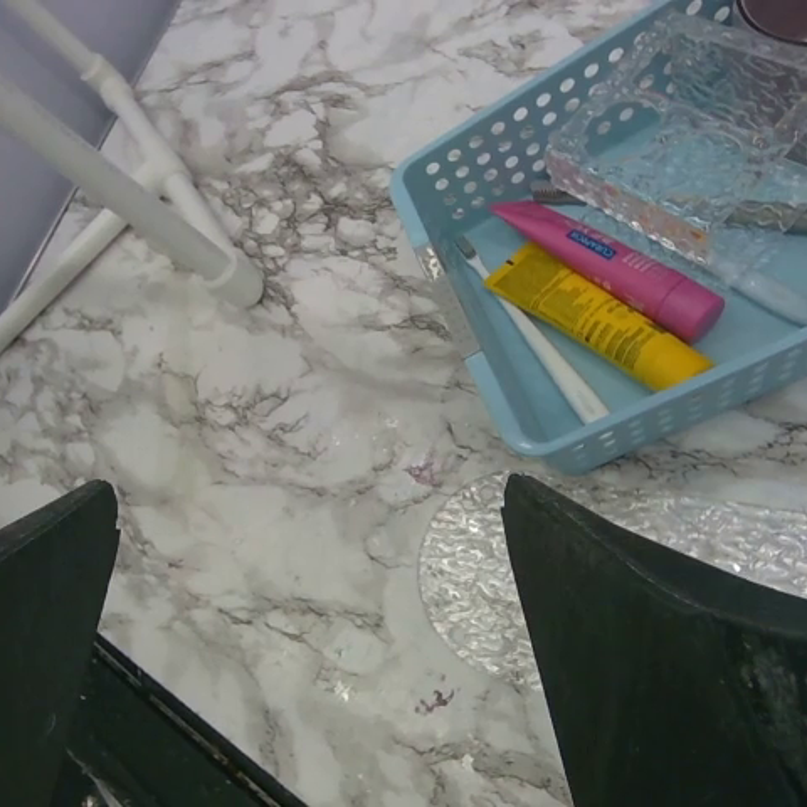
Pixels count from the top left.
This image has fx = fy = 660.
A robot computes the horizontal offset from the pale stick-like brush at 532,337 to the grey brush at 801,221 in image pixels, with x increasing rightward. Is that offset positive or negative?
positive
Exchanging the grey brush at 801,221 with the pale stick-like brush at 532,337, does the pale stick-like brush at 532,337 travel toward the image's left or right side?
right
